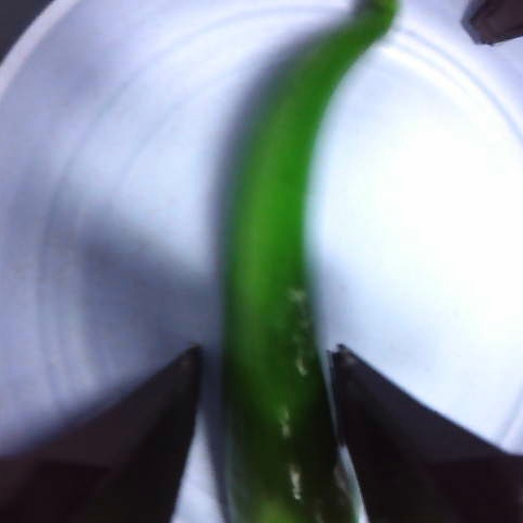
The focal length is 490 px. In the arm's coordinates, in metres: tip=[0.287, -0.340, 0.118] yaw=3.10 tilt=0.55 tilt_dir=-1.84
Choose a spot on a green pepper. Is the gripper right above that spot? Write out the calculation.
Green pepper: at (286, 471)
Spot straight below the gripper: (268, 362)
Gap right in the picture ≈ 0.003 m
Gap up in the picture ≈ -0.027 m
Picture right, in the arm's axes = (cos(yaw), sin(yaw)) = (cos(3.10), sin(3.10)) = (-0.999, 0.042)
Picture up, in the arm's axes = (-sin(yaw), cos(yaw)) = (-0.042, -0.999)
Move = gap right × picture right + gap up × picture up = 0.003 × (-0.999, 0.042) + (-0.027) × (-0.042, -0.999) = (-0.002, 0.027) m
New position = tip + move = (0.287, -0.340) + (-0.002, 0.027) = (0.285, -0.313) m
Distance to move = √((-0.002)² + 0.027²) = 0.027 m
Lined up (within 0.02 m)? 0.027 ≥ 0.02, so no
